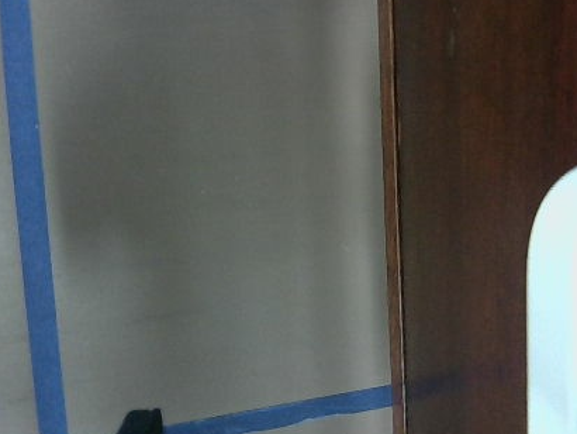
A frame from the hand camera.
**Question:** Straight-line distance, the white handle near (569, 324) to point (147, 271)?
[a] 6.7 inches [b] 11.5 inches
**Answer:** a

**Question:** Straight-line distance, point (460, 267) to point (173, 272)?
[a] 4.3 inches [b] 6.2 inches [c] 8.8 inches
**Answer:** a

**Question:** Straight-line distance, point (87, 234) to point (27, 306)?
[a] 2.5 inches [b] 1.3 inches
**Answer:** b

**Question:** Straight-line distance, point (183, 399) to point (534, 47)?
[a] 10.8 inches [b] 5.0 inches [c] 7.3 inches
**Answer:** c

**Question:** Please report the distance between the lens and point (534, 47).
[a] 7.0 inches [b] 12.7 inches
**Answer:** a

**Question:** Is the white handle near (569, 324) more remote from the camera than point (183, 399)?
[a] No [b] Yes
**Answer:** a

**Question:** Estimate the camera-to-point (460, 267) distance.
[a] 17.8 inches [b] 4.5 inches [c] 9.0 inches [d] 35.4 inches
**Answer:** c

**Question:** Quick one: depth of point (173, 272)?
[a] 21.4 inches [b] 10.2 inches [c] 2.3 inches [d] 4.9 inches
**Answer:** b

